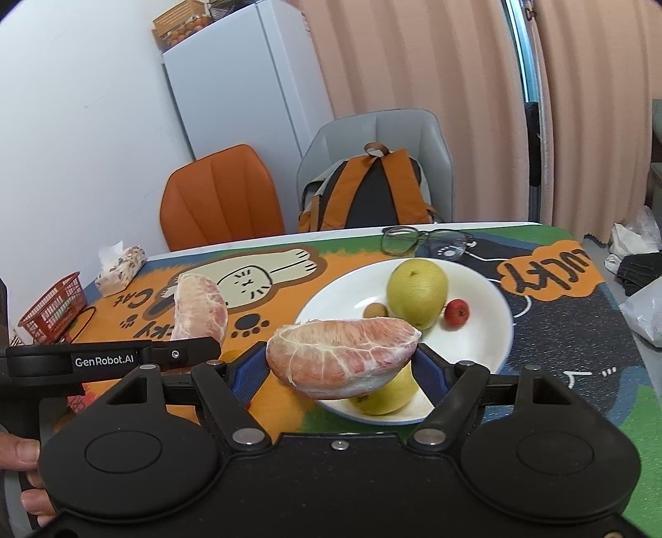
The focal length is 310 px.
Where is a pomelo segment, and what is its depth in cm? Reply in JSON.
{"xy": [339, 359], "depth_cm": 11.6}
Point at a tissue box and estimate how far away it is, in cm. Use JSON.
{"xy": [113, 279], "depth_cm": 57.1}
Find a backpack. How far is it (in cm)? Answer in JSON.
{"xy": [366, 191], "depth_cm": 74.2}
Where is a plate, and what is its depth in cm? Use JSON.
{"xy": [483, 340], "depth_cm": 25.1}
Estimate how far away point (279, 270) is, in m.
0.483
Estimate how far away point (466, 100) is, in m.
1.194
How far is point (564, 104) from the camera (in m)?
1.011
